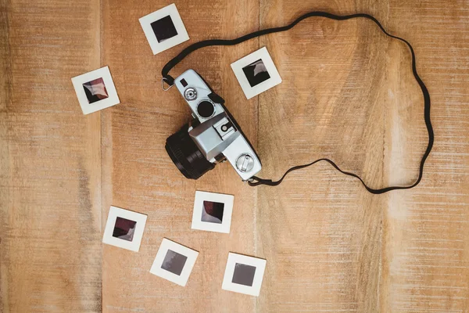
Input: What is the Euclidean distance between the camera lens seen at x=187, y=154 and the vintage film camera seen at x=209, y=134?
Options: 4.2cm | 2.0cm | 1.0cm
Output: 4.2cm
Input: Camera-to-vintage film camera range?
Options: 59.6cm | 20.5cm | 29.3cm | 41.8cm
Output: 59.6cm
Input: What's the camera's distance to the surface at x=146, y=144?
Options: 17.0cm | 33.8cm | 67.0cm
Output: 67.0cm
